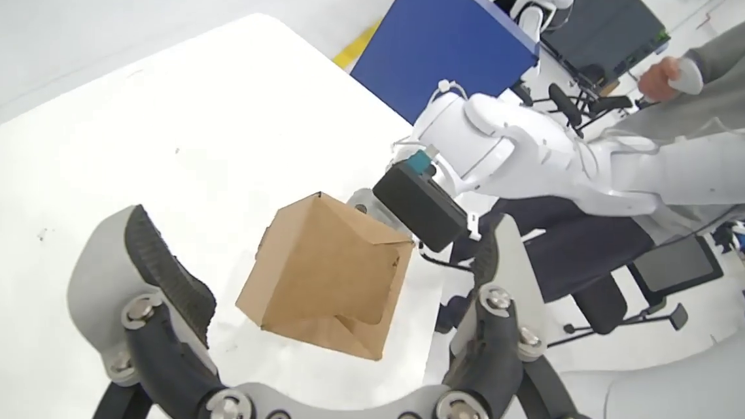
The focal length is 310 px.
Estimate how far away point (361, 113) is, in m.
0.654
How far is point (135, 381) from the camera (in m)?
0.075
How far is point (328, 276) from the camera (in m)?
0.186
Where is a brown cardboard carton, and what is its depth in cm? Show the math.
Pixel: (320, 275)
Opposite edges: (305, 342), (345, 204)
Span in pixels = sqrt((345 - 305)**2 + (342 - 204)**2) = 144 px
Actual span ~ 8.4 cm
Depth = focal length * actual span / span in pixels = 310 * 8.4 / 144 = 18.1 cm
